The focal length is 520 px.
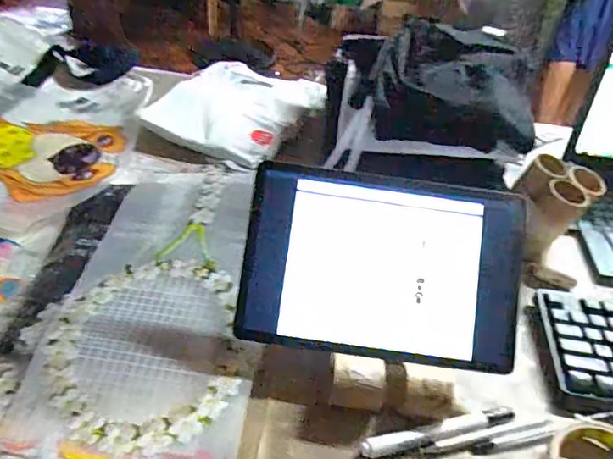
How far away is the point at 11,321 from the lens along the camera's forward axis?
48.6cm

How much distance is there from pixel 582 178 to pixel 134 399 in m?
0.55

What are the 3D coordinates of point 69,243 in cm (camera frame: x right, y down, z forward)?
(-26.9, 1.6, 58.0)

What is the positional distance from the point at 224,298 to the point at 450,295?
0.714 ft

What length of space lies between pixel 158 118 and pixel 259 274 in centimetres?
41.9

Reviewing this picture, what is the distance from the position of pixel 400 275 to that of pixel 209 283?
0.637 feet

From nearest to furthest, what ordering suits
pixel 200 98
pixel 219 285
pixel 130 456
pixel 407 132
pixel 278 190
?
pixel 130 456
pixel 278 190
pixel 219 285
pixel 407 132
pixel 200 98

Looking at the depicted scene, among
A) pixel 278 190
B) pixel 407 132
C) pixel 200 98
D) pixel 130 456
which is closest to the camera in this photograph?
pixel 130 456

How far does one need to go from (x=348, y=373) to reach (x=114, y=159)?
46.4 cm

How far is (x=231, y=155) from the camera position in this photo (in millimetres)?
743

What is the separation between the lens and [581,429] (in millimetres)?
450

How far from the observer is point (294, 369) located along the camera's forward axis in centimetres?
45.9

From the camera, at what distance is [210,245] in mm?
569

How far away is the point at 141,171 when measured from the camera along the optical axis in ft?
2.27

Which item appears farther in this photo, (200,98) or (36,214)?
(200,98)

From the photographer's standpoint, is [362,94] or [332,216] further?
[362,94]

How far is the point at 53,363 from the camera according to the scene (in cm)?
44.7

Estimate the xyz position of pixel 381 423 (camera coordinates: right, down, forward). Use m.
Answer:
(0.064, 0.165, 0.438)

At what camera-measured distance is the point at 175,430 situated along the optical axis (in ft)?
1.38

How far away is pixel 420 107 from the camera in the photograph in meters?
0.59

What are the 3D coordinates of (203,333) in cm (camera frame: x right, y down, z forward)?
(-9.7, 9.7, 48.0)

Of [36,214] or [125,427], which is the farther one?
[36,214]

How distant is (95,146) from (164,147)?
3.88 inches
